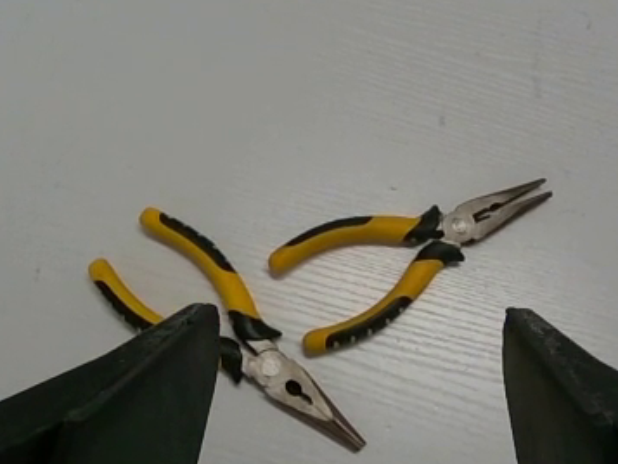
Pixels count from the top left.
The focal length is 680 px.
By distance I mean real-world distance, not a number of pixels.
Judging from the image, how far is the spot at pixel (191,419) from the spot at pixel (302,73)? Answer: Around 30.1 cm.
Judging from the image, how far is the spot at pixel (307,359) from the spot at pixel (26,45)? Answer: Around 24.3 cm.
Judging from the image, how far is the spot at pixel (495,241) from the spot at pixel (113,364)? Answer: Around 29.5 cm.
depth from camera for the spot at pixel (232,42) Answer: Around 41.1 cm.
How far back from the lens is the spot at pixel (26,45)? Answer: Around 41.1 cm.
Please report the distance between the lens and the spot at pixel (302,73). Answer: Around 40.4 cm.
